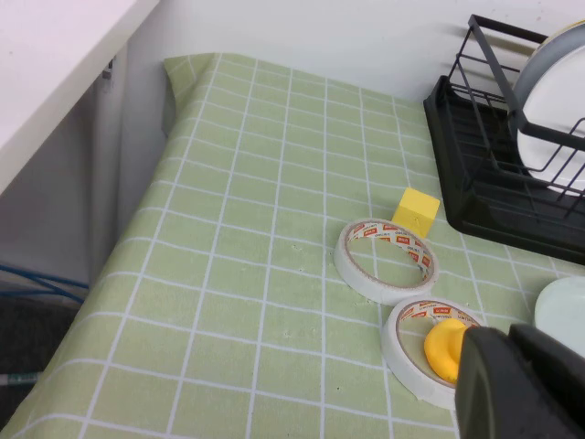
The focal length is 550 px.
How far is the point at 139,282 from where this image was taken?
425mm

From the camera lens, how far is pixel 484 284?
522 mm

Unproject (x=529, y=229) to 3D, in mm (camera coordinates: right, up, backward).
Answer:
(246, -2, -569)

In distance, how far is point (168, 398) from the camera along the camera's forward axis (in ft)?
1.174

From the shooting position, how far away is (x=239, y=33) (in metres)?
0.780

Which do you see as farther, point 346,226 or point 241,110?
point 241,110

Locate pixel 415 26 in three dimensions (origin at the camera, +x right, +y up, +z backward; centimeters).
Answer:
(17.1, 27.3, -75.4)

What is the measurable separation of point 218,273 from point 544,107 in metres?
0.412

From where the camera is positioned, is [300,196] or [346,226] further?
[300,196]

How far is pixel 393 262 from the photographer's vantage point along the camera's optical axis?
51.4cm

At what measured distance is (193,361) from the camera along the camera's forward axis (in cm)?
38.3

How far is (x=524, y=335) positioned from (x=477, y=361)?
1.1 cm

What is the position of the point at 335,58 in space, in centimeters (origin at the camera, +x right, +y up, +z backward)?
(6.6, 23.9, -78.8)

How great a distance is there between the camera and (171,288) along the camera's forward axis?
0.428 meters

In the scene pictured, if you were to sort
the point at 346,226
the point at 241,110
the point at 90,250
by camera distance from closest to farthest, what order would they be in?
the point at 346,226 → the point at 241,110 → the point at 90,250

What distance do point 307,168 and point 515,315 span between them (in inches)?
9.99

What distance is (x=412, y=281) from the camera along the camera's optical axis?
19.72 inches

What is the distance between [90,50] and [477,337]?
502 mm

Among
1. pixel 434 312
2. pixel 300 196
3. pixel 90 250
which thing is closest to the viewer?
pixel 434 312

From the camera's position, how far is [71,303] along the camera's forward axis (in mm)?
1298

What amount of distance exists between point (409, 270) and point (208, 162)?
229 millimetres

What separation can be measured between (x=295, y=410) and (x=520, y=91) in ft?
1.508

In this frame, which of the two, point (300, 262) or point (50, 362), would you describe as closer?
point (50, 362)
